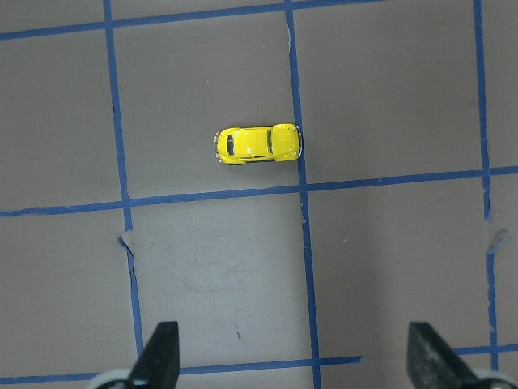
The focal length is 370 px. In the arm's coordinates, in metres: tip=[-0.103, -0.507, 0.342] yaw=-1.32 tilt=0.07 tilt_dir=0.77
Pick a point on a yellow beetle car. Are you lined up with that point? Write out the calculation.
Yellow beetle car: at (239, 146)
Where the gripper would land: (279, 227)
Offset right in the picture ≈ -0.048 m
Offset up in the picture ≈ 0.105 m
Picture right, in the arm's axes = (cos(yaw), sin(yaw)) = (cos(-1.32), sin(-1.32)) = (0.248, -0.969)
Picture up, in the arm's axes = (-sin(yaw), cos(yaw)) = (0.969, 0.248)
Move = offset right × picture right + offset up × picture up = -0.048 × (0.248, -0.969) + 0.105 × (0.969, 0.248) = (0.090, 0.073) m
New position = tip + move = (-0.103, -0.507) + (0.090, 0.073) = (-0.013, -0.434) m
Length of the move = √(0.090² + 0.073²) = 0.116 m
Lined up (within 0.02 m)? 0.116 ≥ 0.02, so no
